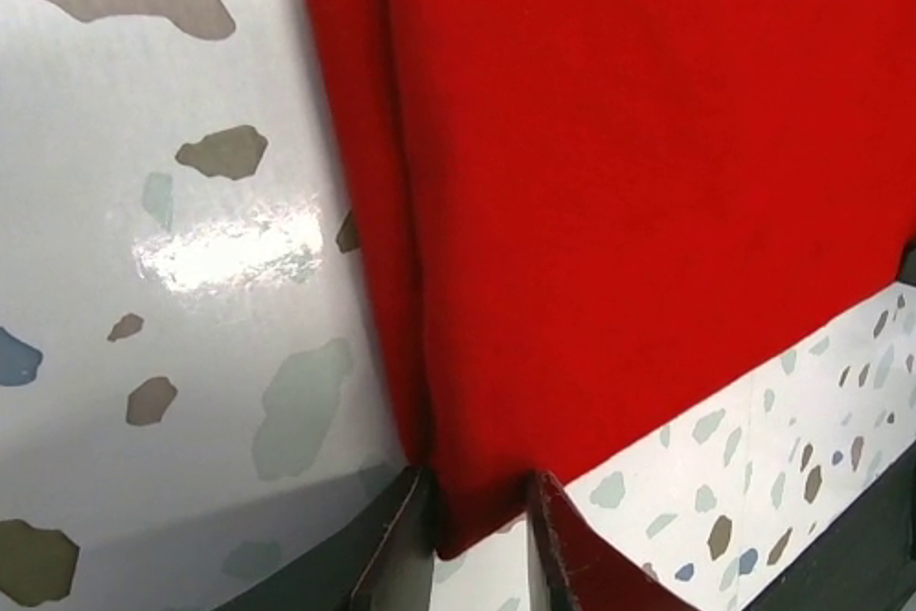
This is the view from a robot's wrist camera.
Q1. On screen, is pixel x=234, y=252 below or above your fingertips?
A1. Above

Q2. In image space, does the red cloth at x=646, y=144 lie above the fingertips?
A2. Yes

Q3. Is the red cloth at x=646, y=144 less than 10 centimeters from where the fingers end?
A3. Yes

